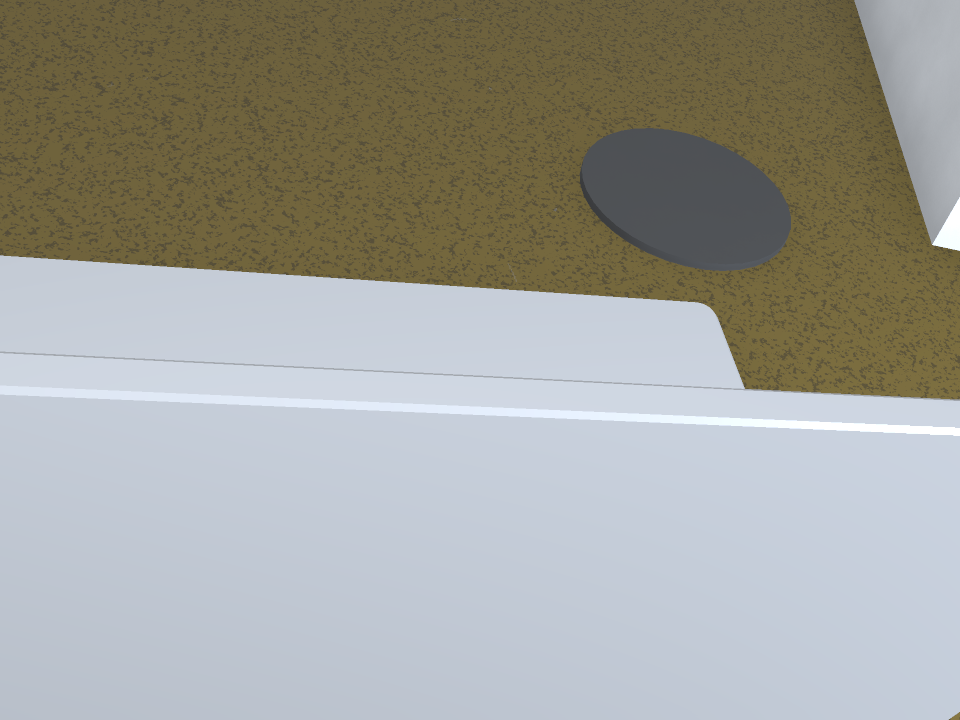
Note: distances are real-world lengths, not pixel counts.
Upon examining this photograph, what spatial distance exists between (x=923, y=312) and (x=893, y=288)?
18mm

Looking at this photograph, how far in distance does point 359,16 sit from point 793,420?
501mm

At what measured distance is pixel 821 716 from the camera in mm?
365

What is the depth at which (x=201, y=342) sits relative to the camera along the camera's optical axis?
47.2cm

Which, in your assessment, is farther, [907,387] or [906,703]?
[907,387]

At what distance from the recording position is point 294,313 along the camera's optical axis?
493 millimetres

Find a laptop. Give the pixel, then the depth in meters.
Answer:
(450,510), 0.244 meters

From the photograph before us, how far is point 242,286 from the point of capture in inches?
19.59

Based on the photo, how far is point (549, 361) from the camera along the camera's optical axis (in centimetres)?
50.4

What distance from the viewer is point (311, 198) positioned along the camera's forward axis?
22.20 inches

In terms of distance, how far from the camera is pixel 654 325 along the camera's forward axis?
533 mm

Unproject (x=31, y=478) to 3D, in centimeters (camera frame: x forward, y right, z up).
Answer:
(22.0, -7.5, -2.0)

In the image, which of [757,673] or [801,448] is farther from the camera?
[757,673]

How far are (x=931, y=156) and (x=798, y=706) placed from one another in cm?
39.0

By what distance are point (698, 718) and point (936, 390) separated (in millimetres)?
260

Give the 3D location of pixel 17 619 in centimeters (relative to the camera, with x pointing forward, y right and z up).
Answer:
(26.4, -9.3, -5.2)

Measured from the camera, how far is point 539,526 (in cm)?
25.3

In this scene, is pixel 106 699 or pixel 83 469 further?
pixel 106 699
